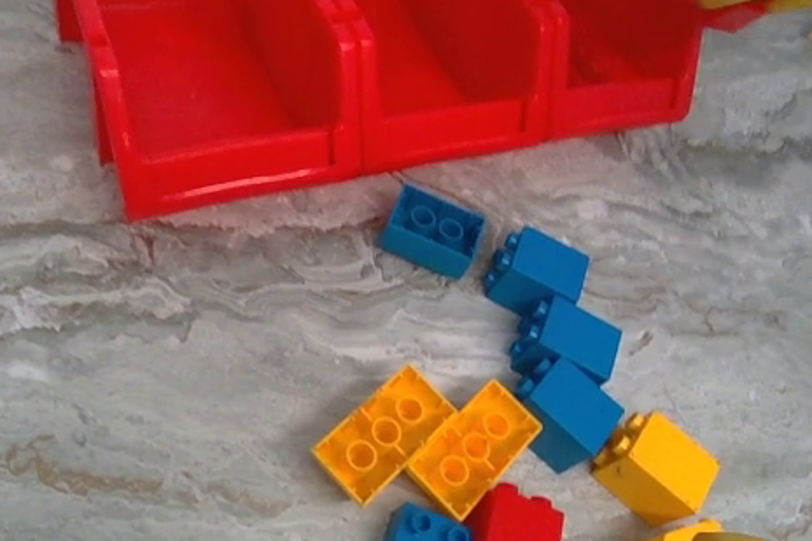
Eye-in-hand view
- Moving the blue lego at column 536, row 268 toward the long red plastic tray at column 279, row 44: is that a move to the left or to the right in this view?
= left
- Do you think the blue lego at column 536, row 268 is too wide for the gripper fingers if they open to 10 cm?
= No
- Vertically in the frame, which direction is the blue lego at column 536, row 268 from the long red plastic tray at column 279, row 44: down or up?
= down
